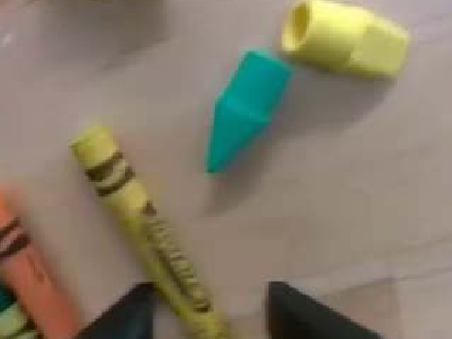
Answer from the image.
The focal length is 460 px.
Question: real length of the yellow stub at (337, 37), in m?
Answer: ~0.024 m

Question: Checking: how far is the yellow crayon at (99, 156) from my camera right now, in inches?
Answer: ~3.7 in

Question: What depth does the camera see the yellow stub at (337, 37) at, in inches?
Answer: ~3.2 in

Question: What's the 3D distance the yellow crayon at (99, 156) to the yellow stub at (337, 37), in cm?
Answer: ~5.0 cm

